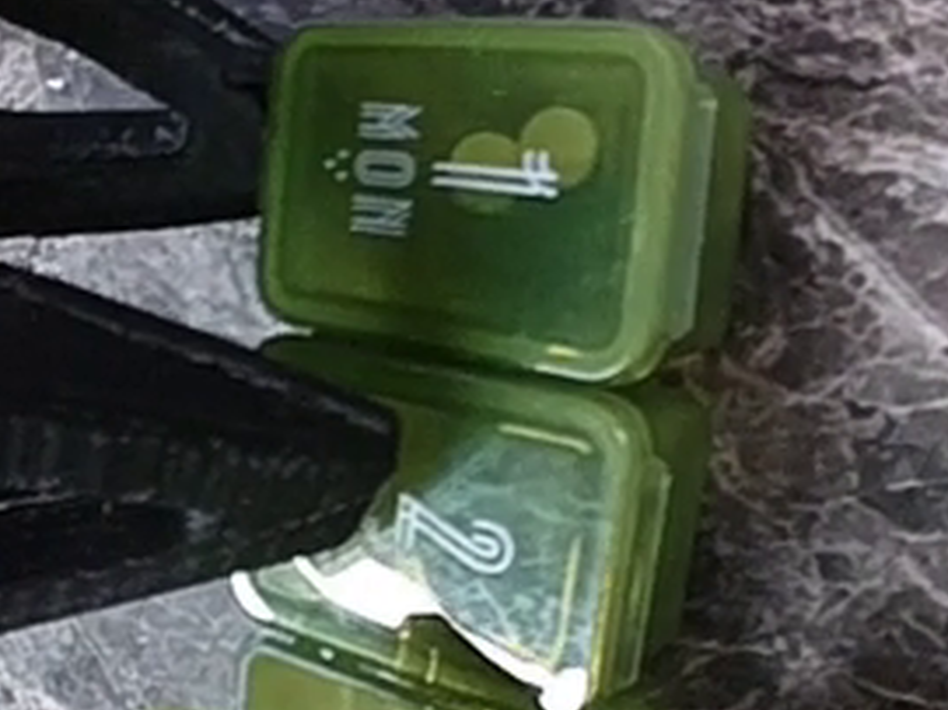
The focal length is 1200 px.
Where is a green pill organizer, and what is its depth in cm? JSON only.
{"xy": [494, 190], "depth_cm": 9.6}
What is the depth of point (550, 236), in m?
0.093
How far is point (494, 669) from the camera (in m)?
0.100
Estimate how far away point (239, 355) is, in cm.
8.8
